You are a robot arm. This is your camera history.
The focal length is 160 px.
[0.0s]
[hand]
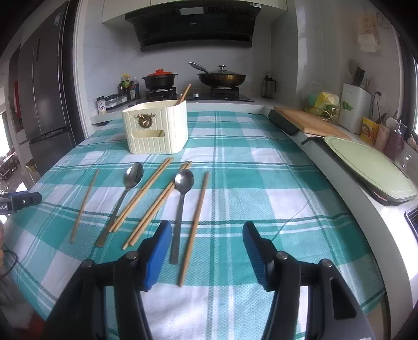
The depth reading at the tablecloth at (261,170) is 34 cm.
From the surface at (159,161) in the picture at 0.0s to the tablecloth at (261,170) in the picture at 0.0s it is 24 cm.
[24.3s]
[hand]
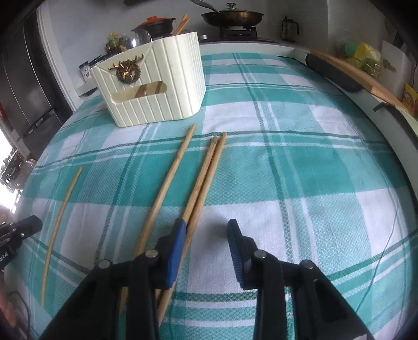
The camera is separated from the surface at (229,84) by 29 cm.
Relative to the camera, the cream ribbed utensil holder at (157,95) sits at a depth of 19 cm.
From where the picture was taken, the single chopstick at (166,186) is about 16 cm away.
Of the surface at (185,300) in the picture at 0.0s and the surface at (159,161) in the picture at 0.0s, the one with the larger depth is the surface at (159,161) in the picture at 0.0s.
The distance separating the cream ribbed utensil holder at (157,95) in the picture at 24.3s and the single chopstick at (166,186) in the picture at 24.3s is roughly 13 cm.
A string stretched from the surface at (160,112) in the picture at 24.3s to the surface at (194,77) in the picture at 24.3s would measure 7 cm.
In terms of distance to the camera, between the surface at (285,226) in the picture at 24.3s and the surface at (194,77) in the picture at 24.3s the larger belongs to the surface at (194,77) in the picture at 24.3s.
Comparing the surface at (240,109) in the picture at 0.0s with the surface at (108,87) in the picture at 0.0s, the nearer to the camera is the surface at (240,109) in the picture at 0.0s.
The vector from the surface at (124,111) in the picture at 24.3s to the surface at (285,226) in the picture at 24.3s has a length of 27 cm.
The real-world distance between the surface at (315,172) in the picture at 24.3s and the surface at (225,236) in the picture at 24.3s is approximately 12 cm.
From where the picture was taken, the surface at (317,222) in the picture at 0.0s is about 21 cm away.
